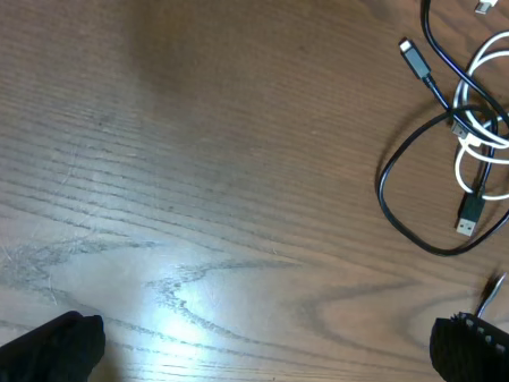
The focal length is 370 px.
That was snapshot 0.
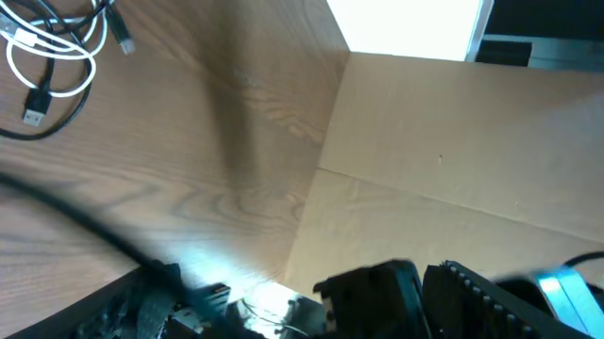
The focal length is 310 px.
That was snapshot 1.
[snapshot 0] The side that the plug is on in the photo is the right.
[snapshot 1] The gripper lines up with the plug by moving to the left.
